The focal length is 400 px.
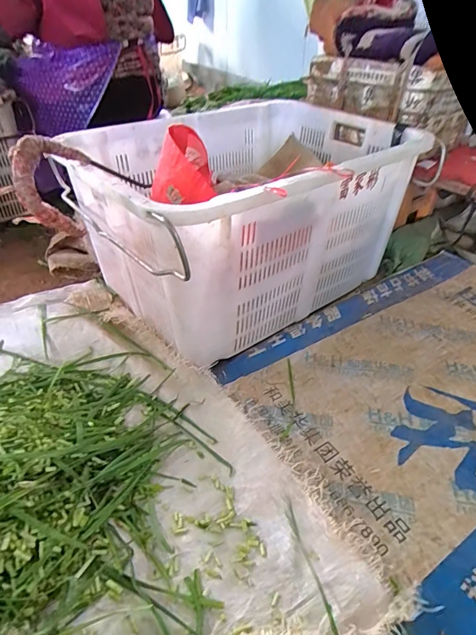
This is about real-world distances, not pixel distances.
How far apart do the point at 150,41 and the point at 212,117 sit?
31.8cm

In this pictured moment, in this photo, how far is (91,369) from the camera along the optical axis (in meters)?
0.76

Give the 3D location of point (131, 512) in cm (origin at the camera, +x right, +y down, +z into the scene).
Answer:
(-14.9, 27.4, 55.7)

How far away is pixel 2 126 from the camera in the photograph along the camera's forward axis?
98.4cm

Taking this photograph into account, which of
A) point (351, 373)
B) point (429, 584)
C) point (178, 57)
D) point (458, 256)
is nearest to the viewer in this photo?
point (429, 584)

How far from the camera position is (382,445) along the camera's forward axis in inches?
25.70

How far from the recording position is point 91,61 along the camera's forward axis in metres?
0.92

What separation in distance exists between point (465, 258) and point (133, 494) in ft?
3.20

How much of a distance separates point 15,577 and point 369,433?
1.762ft

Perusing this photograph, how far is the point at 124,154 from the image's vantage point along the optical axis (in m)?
0.81

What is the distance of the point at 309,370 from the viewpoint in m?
0.78

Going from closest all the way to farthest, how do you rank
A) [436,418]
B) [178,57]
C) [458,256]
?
[436,418]
[458,256]
[178,57]

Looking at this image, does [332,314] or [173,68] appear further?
[173,68]

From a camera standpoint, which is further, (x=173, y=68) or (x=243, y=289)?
(x=173, y=68)

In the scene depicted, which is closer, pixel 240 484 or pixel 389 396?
pixel 240 484

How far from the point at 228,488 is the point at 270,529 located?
84 millimetres

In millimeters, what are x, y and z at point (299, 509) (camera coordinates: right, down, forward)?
(86, 271, 558)

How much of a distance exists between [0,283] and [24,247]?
22.7cm

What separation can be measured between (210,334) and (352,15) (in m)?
0.70

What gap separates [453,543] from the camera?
53.4 cm

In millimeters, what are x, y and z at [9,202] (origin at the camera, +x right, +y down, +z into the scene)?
(-665, -334, 1151)

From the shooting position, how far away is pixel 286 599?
48.3cm

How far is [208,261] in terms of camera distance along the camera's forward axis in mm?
599
